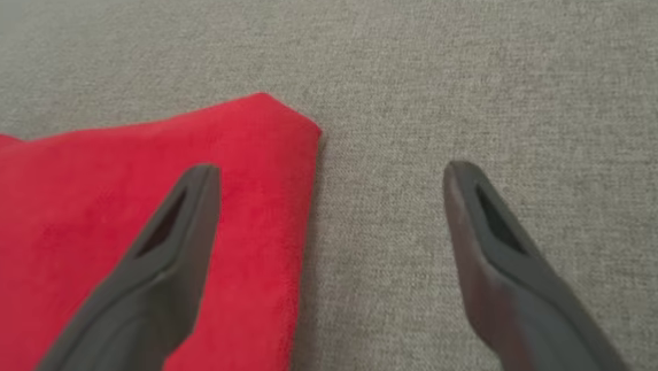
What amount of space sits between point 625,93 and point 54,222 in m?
0.17

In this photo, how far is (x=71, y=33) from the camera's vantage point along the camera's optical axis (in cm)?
32.4

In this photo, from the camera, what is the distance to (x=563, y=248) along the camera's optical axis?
0.14m

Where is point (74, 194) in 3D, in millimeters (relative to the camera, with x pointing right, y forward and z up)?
(-78, 176, -3)

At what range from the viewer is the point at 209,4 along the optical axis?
29.2cm

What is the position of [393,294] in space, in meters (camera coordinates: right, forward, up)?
(0.017, 0.152, -0.028)

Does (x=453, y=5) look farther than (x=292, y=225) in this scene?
Yes

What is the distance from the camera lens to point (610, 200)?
0.477 feet

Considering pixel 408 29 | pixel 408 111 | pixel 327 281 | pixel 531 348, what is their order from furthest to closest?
pixel 408 29, pixel 408 111, pixel 327 281, pixel 531 348

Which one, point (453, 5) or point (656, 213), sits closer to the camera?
point (656, 213)

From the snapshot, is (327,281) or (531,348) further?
(327,281)

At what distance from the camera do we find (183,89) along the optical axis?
0.24 m

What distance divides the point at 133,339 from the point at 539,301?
5.3 centimetres

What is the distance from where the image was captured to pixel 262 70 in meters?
0.23

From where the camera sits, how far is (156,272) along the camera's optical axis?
8.2 centimetres

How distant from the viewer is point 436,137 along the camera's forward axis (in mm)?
178

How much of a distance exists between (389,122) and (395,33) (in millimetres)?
49

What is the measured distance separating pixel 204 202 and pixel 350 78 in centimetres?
12.5

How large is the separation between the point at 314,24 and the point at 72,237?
132 millimetres

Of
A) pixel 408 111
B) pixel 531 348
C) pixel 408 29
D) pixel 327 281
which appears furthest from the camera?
pixel 408 29

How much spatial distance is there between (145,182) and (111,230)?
0.02 metres

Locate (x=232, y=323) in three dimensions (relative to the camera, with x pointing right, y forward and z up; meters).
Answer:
(-0.024, 0.147, -0.034)

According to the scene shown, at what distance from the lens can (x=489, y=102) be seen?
0.588 ft
